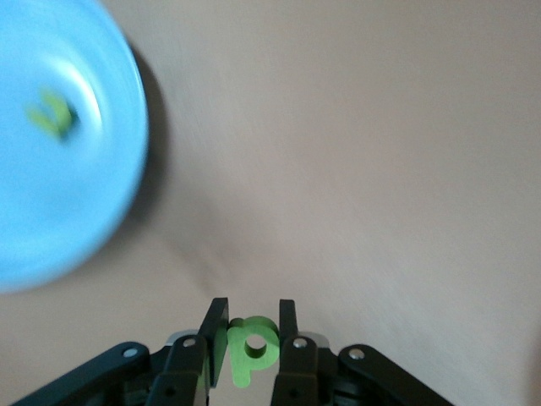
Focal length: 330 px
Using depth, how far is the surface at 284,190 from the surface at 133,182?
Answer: 3.7 inches
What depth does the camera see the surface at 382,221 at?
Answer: 8.9 inches
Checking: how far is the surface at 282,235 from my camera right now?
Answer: 8.8 inches
